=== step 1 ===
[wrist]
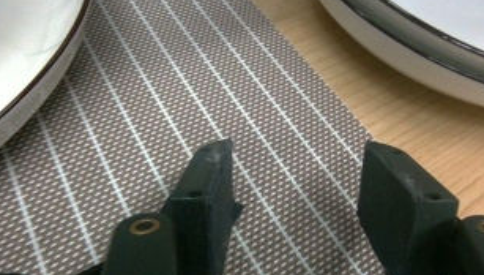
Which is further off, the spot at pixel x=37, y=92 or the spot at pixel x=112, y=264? the spot at pixel x=37, y=92
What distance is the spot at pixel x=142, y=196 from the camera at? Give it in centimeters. 10.9 centimetres
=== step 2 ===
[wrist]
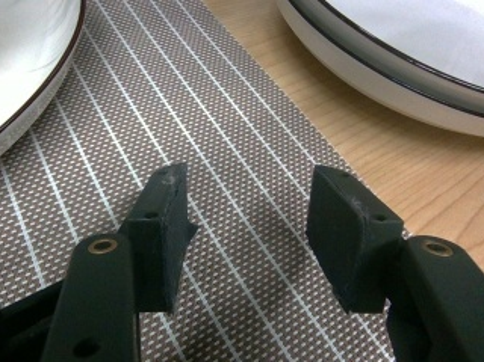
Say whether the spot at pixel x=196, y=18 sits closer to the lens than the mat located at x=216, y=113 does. nope
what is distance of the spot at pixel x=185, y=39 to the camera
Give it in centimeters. 15.6 centimetres
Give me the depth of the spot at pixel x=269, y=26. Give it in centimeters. 17.4 centimetres
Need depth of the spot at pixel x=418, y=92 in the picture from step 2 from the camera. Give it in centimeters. 11.5 centimetres
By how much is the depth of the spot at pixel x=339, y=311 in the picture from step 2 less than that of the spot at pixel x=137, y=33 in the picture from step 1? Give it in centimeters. 4.6 centimetres
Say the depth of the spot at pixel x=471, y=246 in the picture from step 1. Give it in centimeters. 5.6 centimetres
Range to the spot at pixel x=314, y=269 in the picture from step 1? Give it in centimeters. 9.9 centimetres
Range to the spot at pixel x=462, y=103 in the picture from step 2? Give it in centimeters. 11.4 centimetres
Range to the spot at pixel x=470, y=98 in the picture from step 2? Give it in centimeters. 11.1 centimetres
